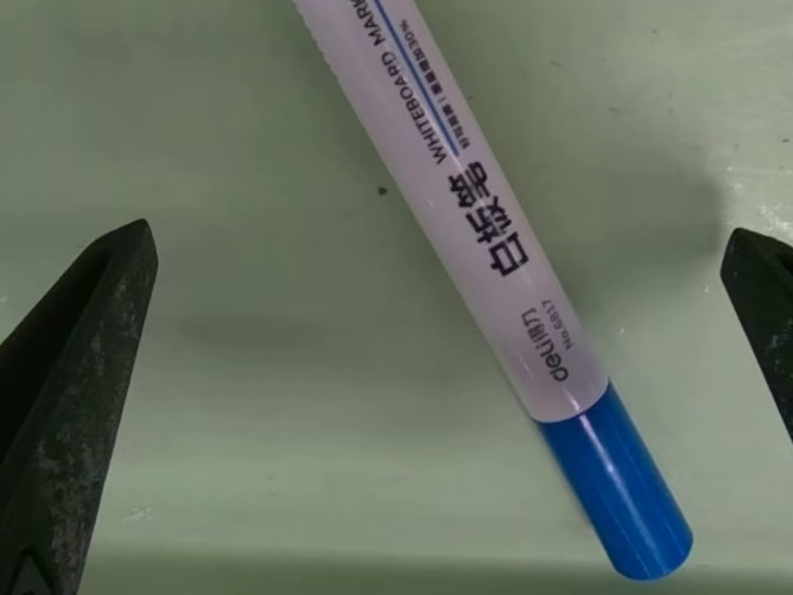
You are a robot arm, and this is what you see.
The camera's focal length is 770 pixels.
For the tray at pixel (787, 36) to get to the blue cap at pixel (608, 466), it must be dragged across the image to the left.
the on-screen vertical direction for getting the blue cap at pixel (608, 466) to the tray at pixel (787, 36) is up
